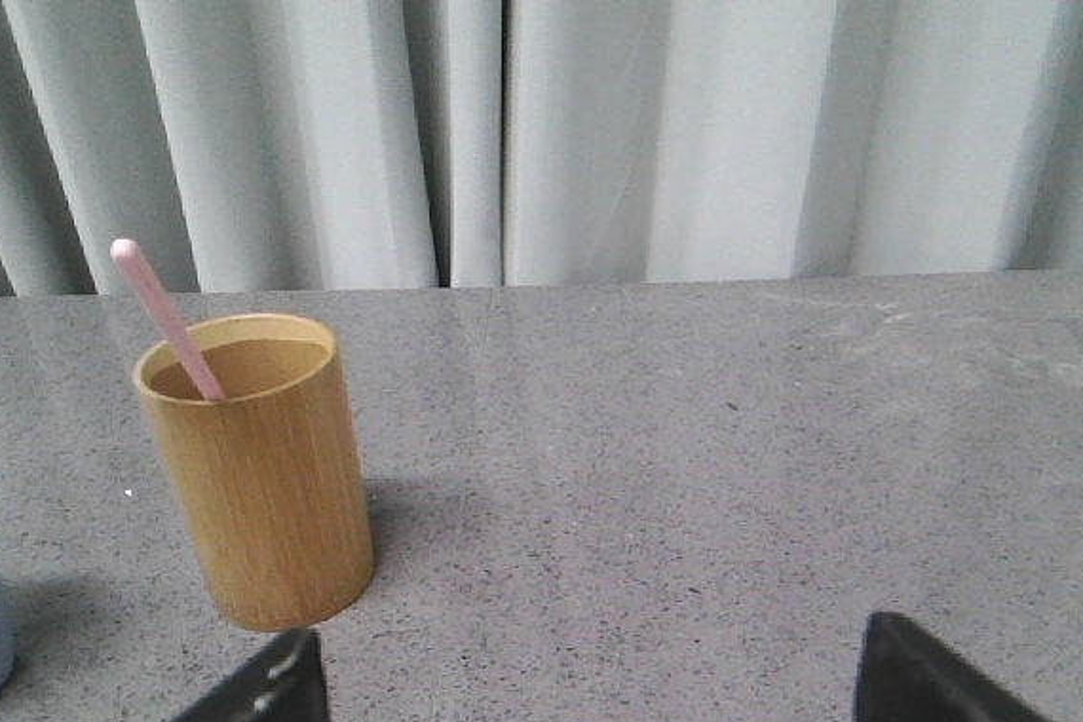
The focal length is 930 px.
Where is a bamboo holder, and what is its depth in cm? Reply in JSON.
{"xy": [263, 460], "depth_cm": 38.9}
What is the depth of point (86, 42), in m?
0.662
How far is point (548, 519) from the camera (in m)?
0.512
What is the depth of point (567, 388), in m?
0.626
